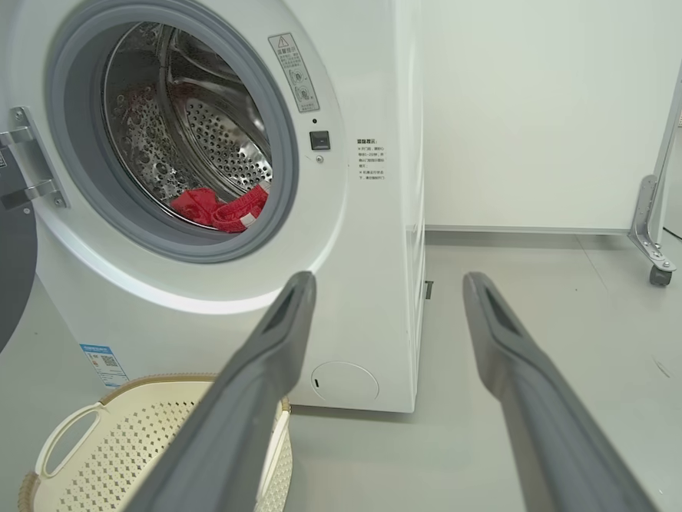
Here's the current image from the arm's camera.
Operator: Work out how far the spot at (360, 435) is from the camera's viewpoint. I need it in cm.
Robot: 57
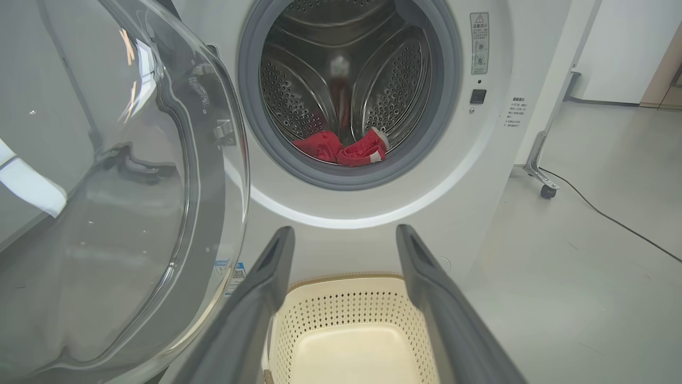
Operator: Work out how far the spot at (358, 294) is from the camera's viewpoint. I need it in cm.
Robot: 49
